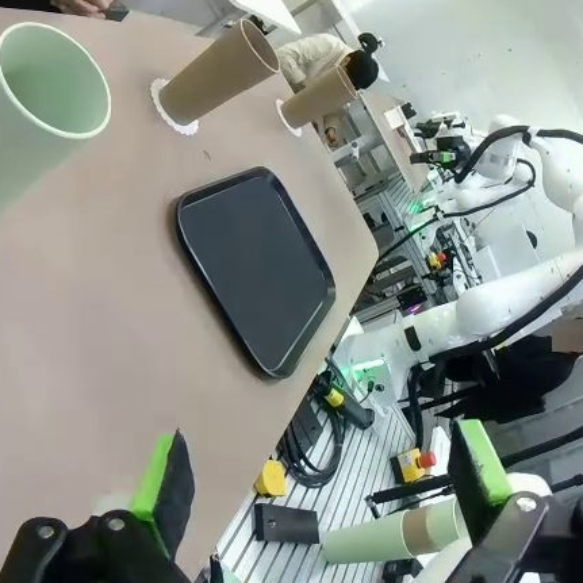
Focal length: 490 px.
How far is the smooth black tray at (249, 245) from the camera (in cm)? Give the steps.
True span ~ 26.0 cm
Edge pixels: (214, 184), (307, 344)
Span in the image = sqrt((307 - 214)**2 + (344 - 184)**2) = 185 px
Depth = focal length * true span / span in the image = 490 * 26.0 / 185 = 68.9 cm
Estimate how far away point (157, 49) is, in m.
0.690
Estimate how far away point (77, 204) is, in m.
0.439
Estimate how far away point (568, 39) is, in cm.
354.7
